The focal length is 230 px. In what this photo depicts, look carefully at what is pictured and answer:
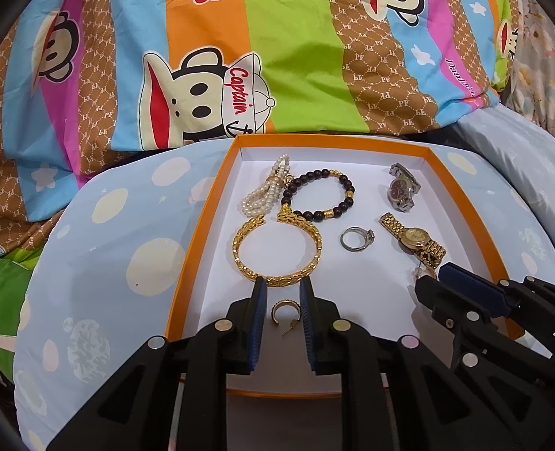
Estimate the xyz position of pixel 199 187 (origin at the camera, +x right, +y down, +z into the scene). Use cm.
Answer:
(-7.4, -3.5, 20.1)

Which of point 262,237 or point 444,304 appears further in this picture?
point 262,237

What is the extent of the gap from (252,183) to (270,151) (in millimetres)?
43

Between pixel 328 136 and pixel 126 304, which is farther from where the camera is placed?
pixel 328 136

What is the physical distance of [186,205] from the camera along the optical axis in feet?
0.609

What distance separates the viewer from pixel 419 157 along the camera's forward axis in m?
0.202

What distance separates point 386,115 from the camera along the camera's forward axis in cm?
31.3

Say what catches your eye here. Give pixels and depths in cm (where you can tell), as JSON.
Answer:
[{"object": "silver ring", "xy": [355, 238]}, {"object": "pearl strand", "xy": [266, 193]}, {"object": "gold bangle", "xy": [279, 248]}, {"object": "orange-rimmed tray", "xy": [195, 242], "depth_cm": 12.3}, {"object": "pale blue dotted cushion", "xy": [100, 249], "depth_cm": 15.7}, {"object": "striped cartoon-monkey bedsheet", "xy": [282, 78], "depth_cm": 29.6}]

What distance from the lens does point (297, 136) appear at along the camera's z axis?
0.205 metres

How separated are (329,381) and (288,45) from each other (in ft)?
1.308

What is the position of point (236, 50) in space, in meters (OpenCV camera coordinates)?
(-0.065, -0.269, 0.264)

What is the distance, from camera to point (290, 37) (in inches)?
10.25

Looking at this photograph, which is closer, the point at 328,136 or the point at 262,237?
the point at 262,237

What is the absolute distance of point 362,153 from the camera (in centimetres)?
20.8

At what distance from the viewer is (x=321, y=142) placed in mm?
206

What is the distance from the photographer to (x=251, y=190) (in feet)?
0.632

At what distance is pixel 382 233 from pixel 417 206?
0.183 feet

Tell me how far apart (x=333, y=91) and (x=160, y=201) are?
30.5 cm
